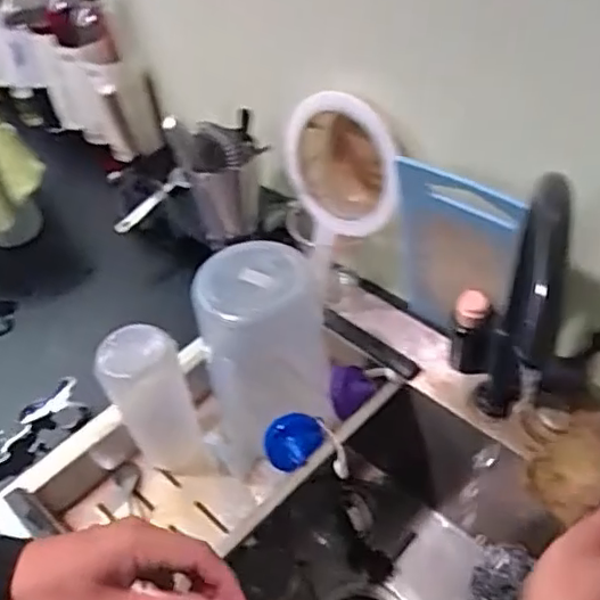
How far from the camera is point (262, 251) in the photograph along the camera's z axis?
0.64 metres

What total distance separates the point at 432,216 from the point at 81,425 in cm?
41.9

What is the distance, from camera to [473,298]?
25.48 inches

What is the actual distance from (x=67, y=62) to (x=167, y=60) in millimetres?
147

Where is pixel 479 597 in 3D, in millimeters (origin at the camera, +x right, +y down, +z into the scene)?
(195, 322, 724)

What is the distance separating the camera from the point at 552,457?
24.46 inches

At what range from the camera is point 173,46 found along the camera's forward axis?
31.22 inches

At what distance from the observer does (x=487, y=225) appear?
581mm

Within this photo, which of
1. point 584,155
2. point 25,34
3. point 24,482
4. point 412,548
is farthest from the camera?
point 25,34

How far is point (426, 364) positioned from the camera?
0.73m

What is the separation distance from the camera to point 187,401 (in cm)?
67.6

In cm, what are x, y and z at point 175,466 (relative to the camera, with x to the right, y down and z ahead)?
(-12.8, 17.2, 70.0)

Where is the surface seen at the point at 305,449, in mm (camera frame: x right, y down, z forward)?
(6, 148, 672)

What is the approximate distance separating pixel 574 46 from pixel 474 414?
0.39 metres

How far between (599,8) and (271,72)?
1.282ft

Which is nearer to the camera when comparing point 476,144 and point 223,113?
point 476,144

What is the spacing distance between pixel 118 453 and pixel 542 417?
1.433ft

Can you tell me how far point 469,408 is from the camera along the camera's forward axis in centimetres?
68.7

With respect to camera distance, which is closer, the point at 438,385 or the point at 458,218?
the point at 458,218

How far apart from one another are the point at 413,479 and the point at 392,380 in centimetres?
16.5

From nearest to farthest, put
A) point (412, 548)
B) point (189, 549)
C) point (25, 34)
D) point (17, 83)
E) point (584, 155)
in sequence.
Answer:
point (189, 549), point (584, 155), point (412, 548), point (25, 34), point (17, 83)

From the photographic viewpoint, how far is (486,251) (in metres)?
0.61

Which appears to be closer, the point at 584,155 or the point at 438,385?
the point at 584,155
